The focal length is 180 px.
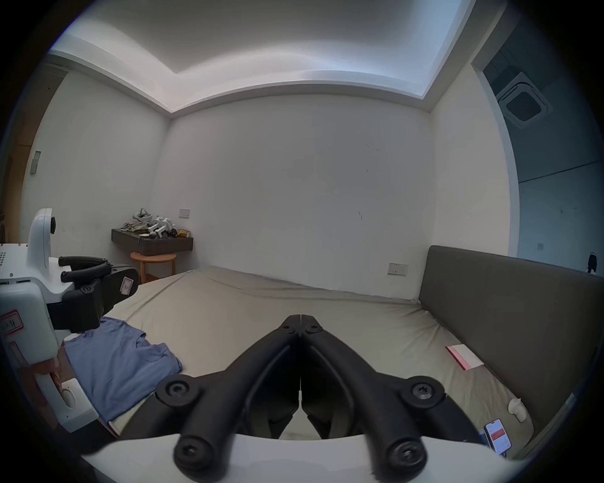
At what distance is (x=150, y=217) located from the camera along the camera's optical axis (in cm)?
157.2

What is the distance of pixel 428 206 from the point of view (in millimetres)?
1271

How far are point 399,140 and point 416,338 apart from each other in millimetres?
1554

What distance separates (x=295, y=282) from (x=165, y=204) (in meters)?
1.825

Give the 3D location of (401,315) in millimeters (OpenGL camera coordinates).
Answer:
(667, -497, -1011)

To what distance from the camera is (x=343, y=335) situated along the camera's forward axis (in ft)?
2.546

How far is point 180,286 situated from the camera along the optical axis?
997 mm

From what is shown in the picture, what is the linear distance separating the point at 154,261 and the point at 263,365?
153.0 centimetres

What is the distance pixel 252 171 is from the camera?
59.99 inches

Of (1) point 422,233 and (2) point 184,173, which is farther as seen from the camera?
(2) point 184,173

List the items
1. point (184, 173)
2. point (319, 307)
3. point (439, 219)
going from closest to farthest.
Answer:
point (319, 307) → point (439, 219) → point (184, 173)

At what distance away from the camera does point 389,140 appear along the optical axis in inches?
51.10

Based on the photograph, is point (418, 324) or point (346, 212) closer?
point (418, 324)

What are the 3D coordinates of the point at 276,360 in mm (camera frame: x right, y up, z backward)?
(-12, -53, -68)

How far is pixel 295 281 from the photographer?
1.507 metres

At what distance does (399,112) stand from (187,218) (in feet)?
8.036

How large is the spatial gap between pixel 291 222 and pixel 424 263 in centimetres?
121.3

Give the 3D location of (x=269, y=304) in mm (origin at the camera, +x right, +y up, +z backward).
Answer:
(-198, -383, -1030)

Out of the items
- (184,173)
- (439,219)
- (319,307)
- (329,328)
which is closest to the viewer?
(329,328)

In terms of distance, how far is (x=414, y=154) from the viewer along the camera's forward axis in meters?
1.264

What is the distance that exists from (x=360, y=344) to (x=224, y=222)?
1508 millimetres

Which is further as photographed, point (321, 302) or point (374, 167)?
point (374, 167)

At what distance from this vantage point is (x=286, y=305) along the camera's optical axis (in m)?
1.048
